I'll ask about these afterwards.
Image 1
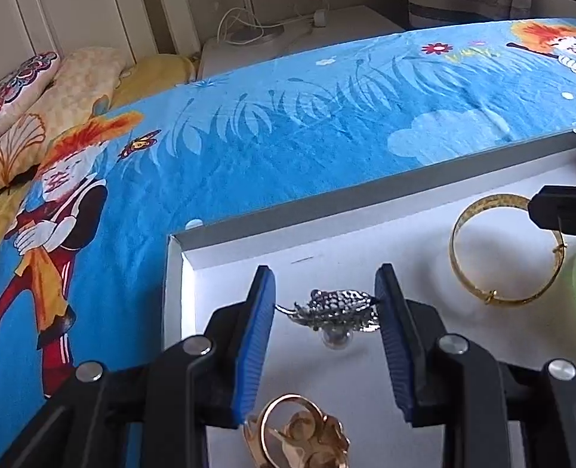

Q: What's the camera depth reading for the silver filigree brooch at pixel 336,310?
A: 12.6 centimeters
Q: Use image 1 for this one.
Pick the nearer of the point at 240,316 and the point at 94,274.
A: The point at 240,316
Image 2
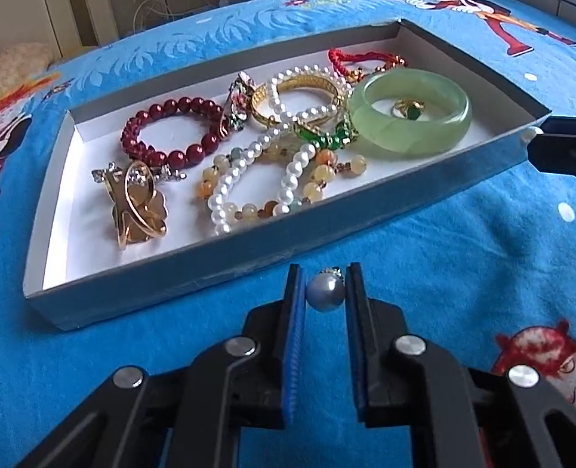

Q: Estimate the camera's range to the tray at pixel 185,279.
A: 15.2 centimeters
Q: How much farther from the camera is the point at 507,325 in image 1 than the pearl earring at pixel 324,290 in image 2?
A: 2.5 centimeters
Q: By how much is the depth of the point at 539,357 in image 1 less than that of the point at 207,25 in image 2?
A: 27.0 centimeters
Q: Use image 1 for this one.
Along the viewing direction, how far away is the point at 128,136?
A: 34.0 centimeters
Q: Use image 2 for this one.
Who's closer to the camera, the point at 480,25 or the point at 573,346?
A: The point at 573,346
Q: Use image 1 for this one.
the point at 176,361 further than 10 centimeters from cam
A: Nope
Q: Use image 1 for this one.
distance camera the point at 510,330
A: 14.8 centimeters
